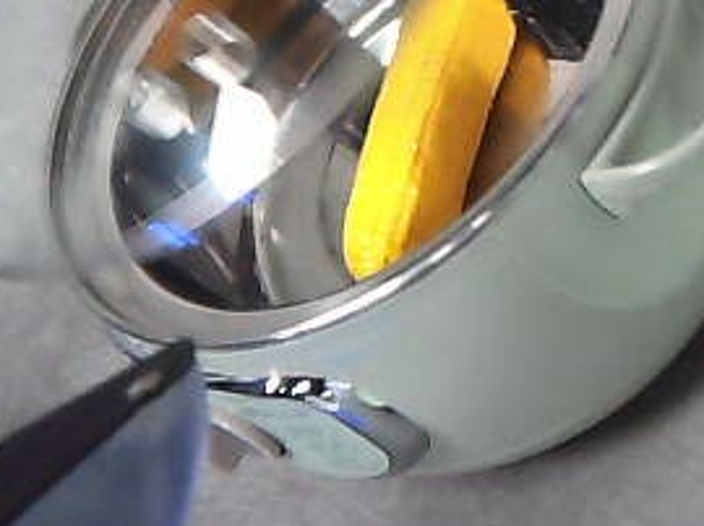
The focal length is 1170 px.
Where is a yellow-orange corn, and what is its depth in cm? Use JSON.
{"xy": [421, 118], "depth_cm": 41.4}
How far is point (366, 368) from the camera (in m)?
0.345
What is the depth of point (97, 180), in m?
0.429
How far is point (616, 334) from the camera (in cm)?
37.0
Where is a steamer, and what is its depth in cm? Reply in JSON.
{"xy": [674, 225], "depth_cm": 35.7}
